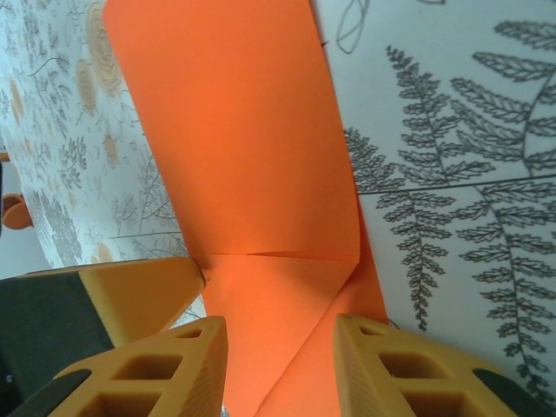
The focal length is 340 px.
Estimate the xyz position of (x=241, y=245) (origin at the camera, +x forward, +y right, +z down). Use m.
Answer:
(0.123, -0.013, 0.013)

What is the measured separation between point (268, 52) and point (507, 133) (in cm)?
5.9

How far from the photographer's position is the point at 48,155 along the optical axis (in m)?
0.31

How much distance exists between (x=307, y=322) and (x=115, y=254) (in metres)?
0.19

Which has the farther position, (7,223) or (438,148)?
(7,223)

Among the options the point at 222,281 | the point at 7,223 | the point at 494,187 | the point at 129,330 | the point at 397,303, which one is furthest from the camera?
the point at 7,223

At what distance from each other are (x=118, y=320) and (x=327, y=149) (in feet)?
0.28

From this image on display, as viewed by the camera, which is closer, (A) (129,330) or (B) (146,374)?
(B) (146,374)

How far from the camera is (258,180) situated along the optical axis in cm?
10.6

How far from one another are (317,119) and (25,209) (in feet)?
2.23

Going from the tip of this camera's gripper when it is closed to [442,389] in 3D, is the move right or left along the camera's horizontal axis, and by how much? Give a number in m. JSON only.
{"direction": "right", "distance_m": 0.028}

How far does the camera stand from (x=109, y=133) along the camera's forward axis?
187 millimetres

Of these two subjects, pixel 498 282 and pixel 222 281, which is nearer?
pixel 498 282

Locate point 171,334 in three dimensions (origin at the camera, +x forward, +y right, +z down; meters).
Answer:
(0.079, -0.025, 0.030)

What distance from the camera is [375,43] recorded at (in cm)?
6.8

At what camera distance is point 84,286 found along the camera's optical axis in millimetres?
112

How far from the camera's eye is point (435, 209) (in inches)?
2.72

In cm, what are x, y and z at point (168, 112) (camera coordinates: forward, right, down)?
(13.3, -4.3, -3.7)

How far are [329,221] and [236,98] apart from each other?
1.81 inches

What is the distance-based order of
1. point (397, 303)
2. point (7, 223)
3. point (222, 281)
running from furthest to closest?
point (7, 223), point (222, 281), point (397, 303)

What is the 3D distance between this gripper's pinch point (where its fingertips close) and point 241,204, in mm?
43

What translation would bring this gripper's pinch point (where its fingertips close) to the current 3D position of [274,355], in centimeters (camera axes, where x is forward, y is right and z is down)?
(3.5, -0.2, 2.1)

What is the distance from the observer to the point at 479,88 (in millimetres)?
58

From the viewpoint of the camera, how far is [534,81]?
52mm

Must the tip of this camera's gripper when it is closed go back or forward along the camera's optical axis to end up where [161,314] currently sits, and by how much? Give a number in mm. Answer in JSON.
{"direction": "forward", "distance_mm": 28}

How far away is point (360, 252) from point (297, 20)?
2.27 inches

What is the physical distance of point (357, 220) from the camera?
0.274ft
